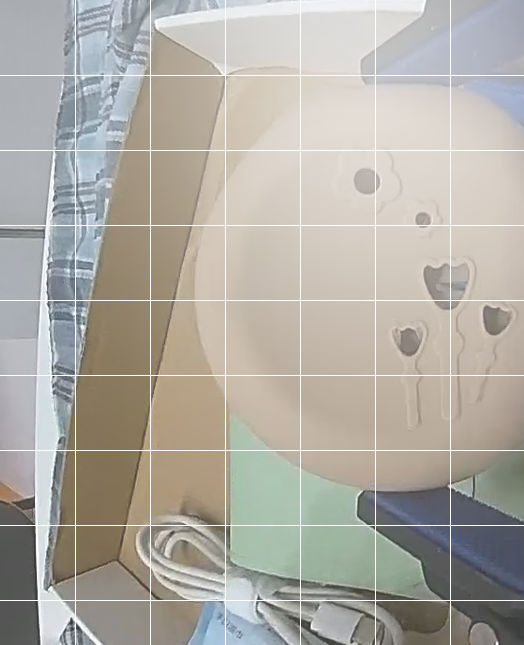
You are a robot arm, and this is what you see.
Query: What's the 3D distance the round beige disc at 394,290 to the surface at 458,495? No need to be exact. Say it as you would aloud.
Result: Forty-two millimetres.
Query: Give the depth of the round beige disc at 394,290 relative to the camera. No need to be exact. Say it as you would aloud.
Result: One hundred seven millimetres.
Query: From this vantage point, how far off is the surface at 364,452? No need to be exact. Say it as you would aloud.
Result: One hundred seven millimetres.
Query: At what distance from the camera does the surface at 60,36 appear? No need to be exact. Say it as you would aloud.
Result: One thousand one hundred fifty-seven millimetres.
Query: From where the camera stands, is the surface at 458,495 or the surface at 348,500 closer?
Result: The surface at 458,495.
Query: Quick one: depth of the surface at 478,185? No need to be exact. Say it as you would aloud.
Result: One hundred millimetres.
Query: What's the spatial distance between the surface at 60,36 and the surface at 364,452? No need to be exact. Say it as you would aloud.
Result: One thousand three hundred thirty-seven millimetres.
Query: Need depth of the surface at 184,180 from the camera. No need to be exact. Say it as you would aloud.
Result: Two hundred thirteen millimetres.
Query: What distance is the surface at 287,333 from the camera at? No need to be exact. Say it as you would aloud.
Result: One hundred ten millimetres.
